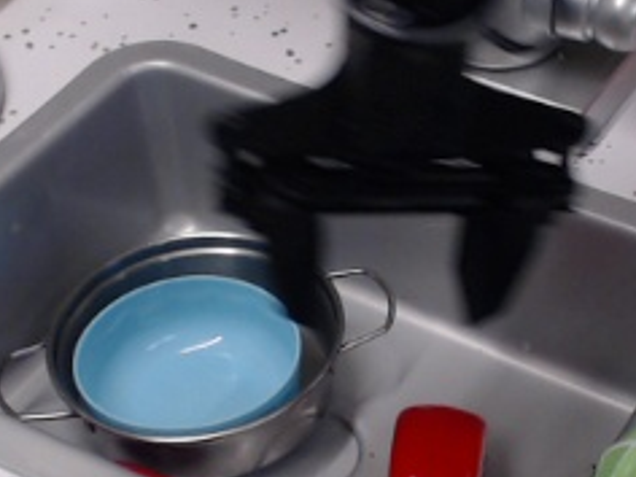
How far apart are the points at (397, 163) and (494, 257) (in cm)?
4.6
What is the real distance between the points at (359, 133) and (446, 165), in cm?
3.8
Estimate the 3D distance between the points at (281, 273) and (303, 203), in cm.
2.5
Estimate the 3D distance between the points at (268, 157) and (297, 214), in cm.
1.7
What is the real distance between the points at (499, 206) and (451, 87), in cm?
4.3
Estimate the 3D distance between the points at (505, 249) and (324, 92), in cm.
6.6
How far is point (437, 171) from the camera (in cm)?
45.6
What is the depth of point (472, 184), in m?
0.454
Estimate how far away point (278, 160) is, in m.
0.441
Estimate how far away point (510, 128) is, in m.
0.445
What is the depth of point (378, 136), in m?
0.428
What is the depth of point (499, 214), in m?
0.450
